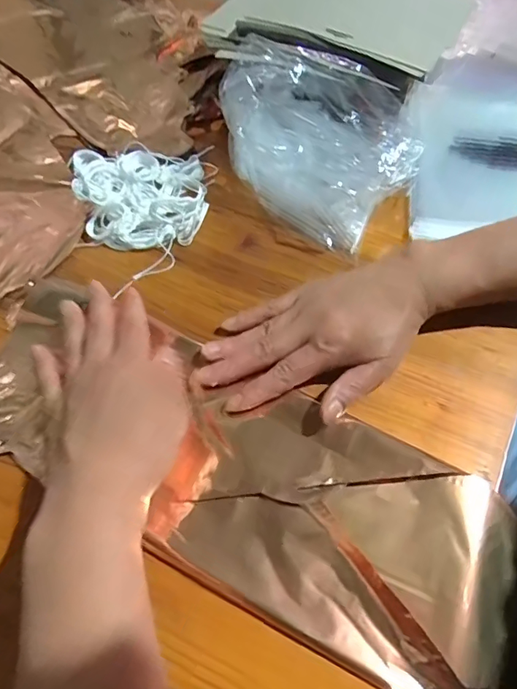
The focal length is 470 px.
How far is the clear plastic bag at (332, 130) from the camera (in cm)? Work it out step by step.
Edge pixels: (228, 64), (410, 183)
True span ≈ 20.0 cm
Apparent span = √((410 − 228)² + (183 − 64)²) = 217 px
Distance = focal length × true span / apparent span = 470 × 20.0 / 217 = 43.3 cm
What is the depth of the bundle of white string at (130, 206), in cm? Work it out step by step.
Edge pixels: (71, 189), (206, 189)
True span ≈ 12.2 cm
Apparent span = 206 − 71 = 135 px
Distance = focal length × true span / apparent span = 470 × 12.2 / 135 = 42.5 cm
